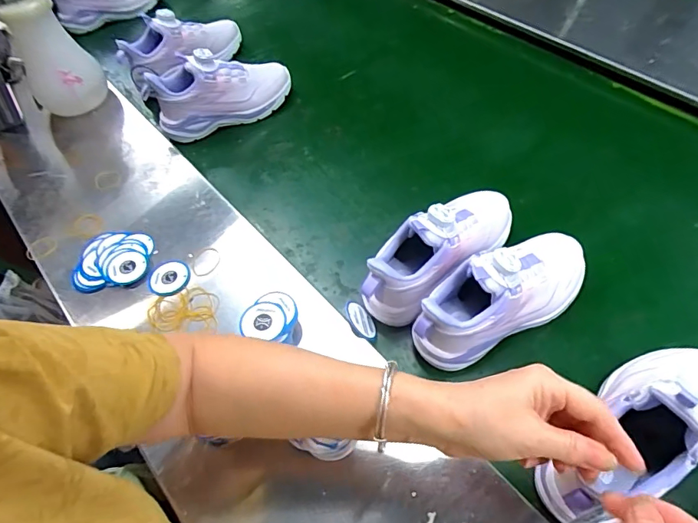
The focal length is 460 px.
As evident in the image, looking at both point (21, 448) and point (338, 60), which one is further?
point (338, 60)

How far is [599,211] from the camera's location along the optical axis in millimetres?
583

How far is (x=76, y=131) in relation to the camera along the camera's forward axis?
71.5 centimetres

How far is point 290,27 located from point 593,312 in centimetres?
76.3

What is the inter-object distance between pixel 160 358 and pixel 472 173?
0.476 meters

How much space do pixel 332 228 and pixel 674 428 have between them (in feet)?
1.374

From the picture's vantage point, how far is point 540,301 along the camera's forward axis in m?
0.477

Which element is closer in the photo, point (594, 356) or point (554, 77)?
point (594, 356)

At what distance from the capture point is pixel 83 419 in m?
0.266

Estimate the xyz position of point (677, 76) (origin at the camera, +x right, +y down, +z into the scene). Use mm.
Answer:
(486, -274, 681)

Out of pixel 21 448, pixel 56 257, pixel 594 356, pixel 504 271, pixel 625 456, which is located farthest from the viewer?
pixel 56 257

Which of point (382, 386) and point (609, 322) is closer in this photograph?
point (382, 386)

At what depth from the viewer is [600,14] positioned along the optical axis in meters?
0.771

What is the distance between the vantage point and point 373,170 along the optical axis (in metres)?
0.675

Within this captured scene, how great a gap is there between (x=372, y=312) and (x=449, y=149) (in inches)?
11.96

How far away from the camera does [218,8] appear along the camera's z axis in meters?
0.957

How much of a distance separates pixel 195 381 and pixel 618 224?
0.521m

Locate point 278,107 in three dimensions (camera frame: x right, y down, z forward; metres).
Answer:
(-0.116, -0.253, 0.760)

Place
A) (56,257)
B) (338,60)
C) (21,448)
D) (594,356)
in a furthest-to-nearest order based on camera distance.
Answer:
1. (338,60)
2. (56,257)
3. (594,356)
4. (21,448)

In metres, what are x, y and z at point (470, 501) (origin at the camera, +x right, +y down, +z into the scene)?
(0.105, 0.209, 0.400)

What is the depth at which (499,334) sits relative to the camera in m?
0.469

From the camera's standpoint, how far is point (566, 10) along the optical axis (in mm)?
802

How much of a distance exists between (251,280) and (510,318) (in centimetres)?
29.1
